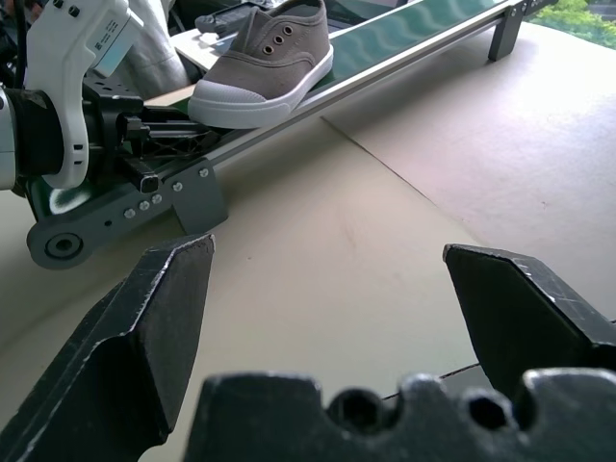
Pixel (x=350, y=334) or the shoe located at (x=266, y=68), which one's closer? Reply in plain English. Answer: Pretty sure it's pixel (x=350, y=334).
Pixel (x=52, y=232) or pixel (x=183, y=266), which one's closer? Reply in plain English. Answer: Pretty sure it's pixel (x=183, y=266).
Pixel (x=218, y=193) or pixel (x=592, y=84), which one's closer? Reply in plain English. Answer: Pretty sure it's pixel (x=218, y=193).
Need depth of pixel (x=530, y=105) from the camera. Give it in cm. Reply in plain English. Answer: Pixel (x=530, y=105) sits about 40.1 centimeters away.
